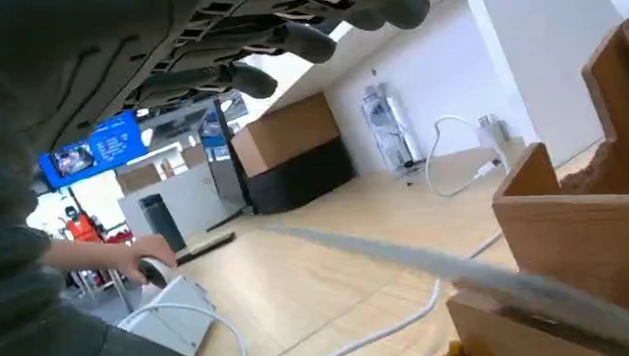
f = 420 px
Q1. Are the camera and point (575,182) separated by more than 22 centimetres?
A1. no

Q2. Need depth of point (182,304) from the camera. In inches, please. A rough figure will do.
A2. 13 inches

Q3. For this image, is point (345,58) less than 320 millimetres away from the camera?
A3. no

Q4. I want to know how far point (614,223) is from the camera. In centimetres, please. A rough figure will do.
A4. 7 centimetres

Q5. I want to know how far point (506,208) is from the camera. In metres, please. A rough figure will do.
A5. 0.10 metres

